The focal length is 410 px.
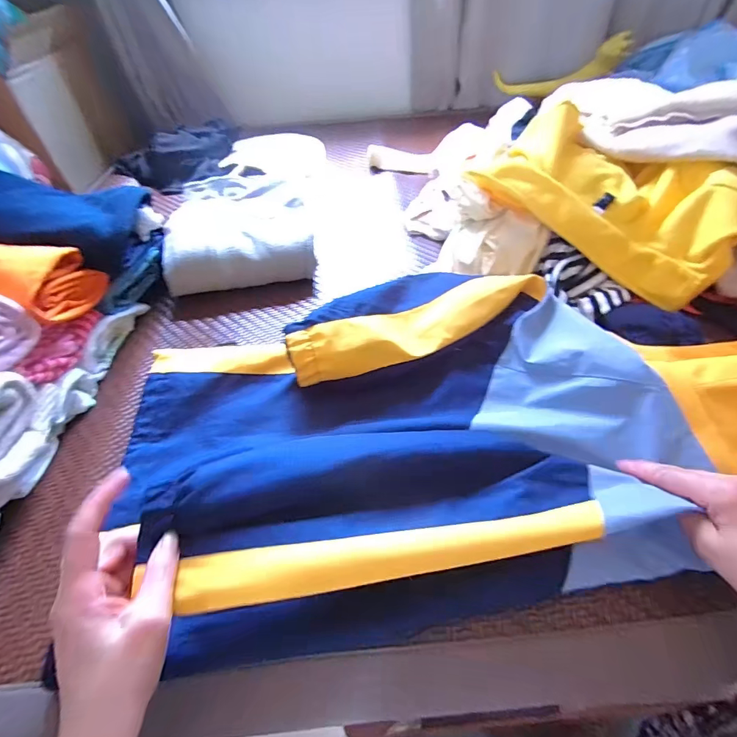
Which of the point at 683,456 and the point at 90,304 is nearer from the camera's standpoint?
the point at 683,456

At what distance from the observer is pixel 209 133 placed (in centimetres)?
95.0

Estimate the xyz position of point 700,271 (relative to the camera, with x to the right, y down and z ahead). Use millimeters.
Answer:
(404, -118, 497)

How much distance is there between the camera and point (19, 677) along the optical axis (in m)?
0.316

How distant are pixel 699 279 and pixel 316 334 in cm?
46.9

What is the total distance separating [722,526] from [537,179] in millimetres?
450

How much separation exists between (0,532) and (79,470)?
0.259ft

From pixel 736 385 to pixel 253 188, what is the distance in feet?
2.365

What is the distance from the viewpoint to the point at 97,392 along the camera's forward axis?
0.501m

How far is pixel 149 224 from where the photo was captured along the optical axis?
58.4cm

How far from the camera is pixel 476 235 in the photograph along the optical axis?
0.591m

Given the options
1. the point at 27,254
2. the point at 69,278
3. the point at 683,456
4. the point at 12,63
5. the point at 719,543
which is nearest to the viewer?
the point at 719,543

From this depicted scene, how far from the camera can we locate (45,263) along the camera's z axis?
436mm

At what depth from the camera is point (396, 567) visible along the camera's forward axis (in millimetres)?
298

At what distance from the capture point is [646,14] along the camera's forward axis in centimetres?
107.7

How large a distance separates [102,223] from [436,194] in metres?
0.535

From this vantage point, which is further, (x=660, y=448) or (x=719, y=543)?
(x=660, y=448)

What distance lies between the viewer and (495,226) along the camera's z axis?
0.578m

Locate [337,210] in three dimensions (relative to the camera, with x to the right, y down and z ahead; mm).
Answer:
(-54, -274, 710)

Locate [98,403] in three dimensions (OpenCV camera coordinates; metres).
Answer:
(-0.326, 0.042, 0.492)

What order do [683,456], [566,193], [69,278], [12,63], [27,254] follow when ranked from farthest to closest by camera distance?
[12,63], [566,193], [69,278], [27,254], [683,456]

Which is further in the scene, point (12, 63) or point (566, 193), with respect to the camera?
point (12, 63)

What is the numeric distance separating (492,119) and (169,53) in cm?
81.7
